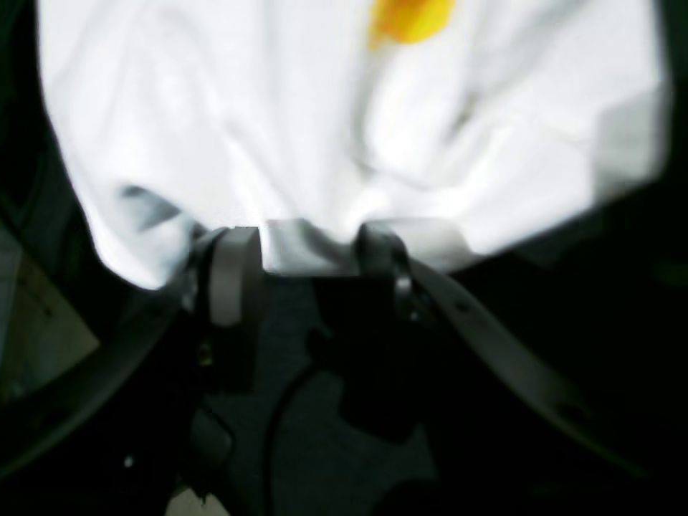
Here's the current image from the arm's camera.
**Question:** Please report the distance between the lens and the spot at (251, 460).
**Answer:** 16.4cm

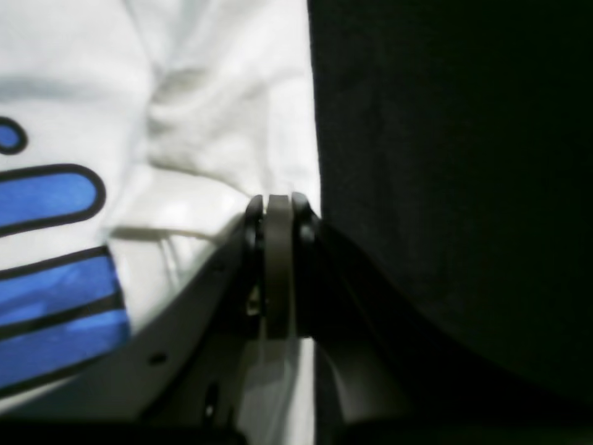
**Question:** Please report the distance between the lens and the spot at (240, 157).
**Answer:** 11.5cm

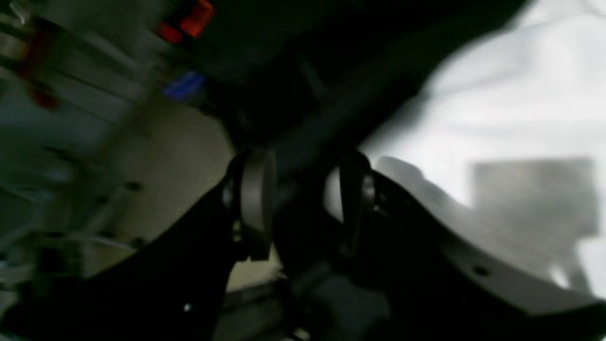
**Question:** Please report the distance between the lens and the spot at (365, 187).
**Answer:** 8.3cm

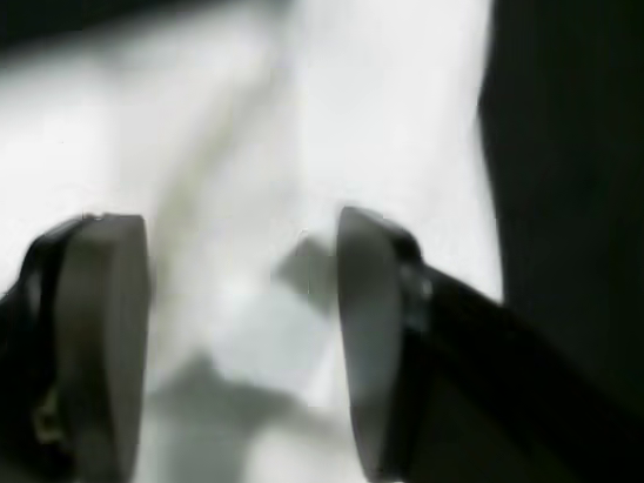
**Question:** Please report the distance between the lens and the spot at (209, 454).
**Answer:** 14.4cm

